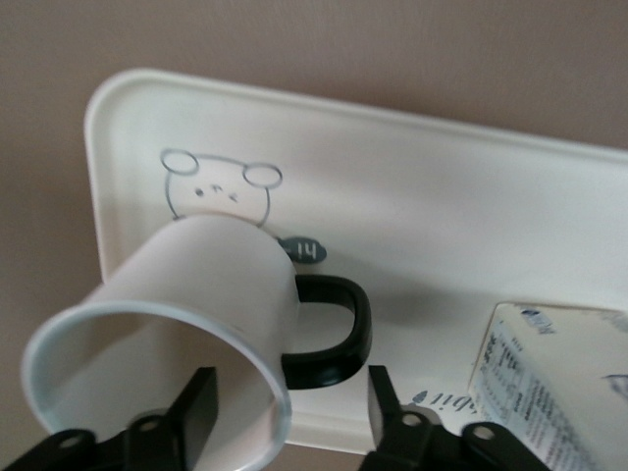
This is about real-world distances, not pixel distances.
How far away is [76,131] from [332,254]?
0.14 metres

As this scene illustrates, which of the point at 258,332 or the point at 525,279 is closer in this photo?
the point at 258,332

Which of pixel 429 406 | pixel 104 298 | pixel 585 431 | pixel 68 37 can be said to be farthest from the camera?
pixel 429 406

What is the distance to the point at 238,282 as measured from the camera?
149mm

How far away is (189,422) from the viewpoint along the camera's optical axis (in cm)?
12.7

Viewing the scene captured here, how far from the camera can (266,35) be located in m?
0.16

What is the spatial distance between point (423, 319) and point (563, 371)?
0.239ft

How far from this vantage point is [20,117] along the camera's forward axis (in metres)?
0.18

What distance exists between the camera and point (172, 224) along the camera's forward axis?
19.7cm

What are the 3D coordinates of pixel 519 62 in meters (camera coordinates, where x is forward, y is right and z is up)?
(0.163, 0.088, 0.077)

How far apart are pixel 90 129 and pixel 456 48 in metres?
0.17

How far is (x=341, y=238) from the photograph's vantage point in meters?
0.20

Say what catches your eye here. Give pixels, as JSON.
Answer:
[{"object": "cup", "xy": [187, 325]}]

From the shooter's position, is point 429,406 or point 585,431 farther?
point 429,406

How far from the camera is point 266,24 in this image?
6.35 inches

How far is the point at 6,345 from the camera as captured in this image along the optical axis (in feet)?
0.79

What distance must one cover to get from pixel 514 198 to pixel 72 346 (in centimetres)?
21.0

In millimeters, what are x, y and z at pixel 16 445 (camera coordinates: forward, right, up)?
(280, -222, -152)
